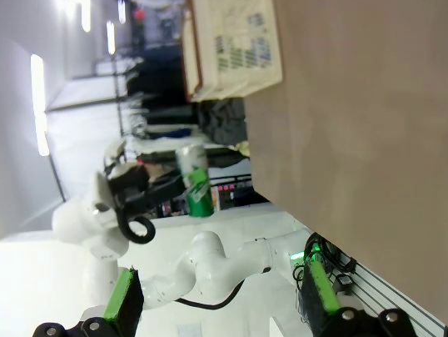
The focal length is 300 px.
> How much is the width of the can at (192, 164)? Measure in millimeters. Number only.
44
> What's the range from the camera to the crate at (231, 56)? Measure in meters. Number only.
0.650
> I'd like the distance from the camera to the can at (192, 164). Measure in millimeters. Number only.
529
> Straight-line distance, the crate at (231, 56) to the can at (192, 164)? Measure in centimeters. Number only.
29.0
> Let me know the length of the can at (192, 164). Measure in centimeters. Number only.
13.2
